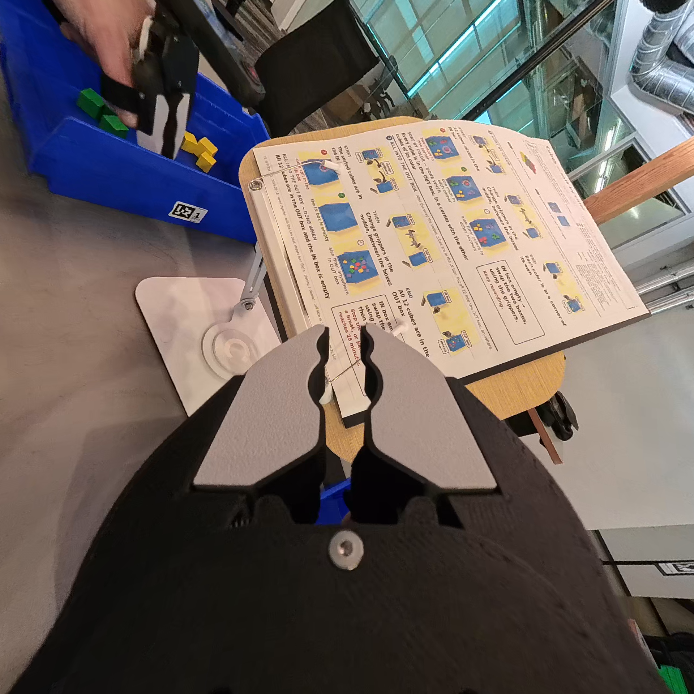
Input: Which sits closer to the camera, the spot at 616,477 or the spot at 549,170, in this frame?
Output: spot at 549,170
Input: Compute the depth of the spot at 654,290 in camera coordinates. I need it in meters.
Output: 3.20
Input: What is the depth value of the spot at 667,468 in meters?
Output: 3.15
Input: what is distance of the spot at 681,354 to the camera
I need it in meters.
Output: 3.10
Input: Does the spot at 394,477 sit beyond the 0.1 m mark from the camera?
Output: no
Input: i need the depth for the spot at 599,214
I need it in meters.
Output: 2.00
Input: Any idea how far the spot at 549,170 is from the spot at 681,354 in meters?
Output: 4.27
